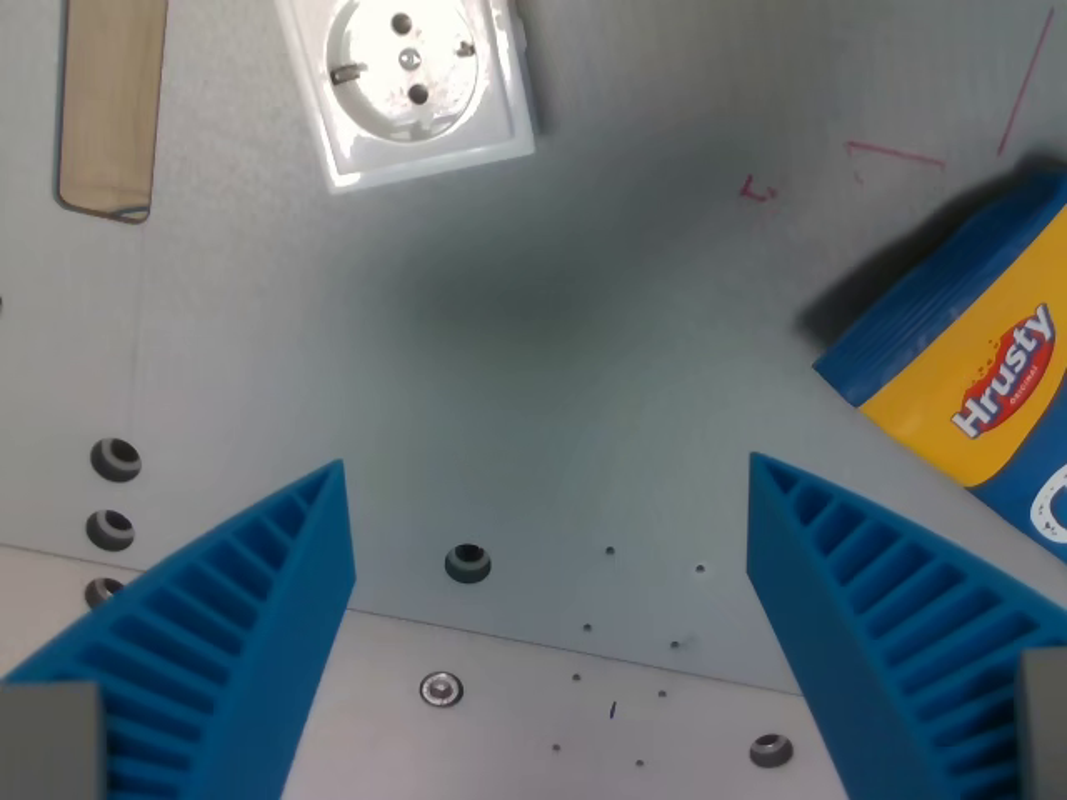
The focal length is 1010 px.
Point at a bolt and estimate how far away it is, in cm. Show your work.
Location: (440, 687)
Endpoints: (419, 690), (462, 690)
Size in pixels = 462 - 419 = 43 px
True size ~ 1.8 cm
Distance from the camera = focal length * true size / size in pixels = 1010 * 1.8 / 43 = 42.3 cm
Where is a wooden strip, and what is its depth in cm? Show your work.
Location: (109, 102)
Endpoints: (59, 107), (157, 112)
Size in pixels = sqrt((157 - 59)**2 + (112 - 107)**2) = 98 px
True size ~ 3.1 cm
Distance from the camera = focal length * true size / size in pixels = 1010 * 3.1 / 98 = 31.9 cm
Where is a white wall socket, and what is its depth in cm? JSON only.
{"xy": [414, 79], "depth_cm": 28.8}
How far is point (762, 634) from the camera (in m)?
0.403
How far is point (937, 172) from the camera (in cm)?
33.2
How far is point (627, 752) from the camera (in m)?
0.427
